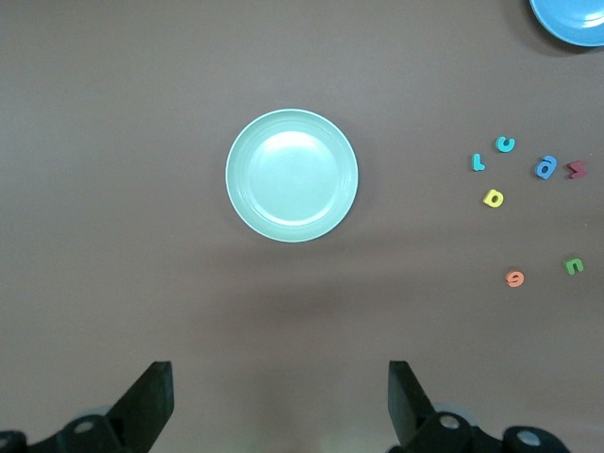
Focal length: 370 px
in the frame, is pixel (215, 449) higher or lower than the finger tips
lower
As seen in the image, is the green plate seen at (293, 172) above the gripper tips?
yes
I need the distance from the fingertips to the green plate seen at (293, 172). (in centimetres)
42.5 cm
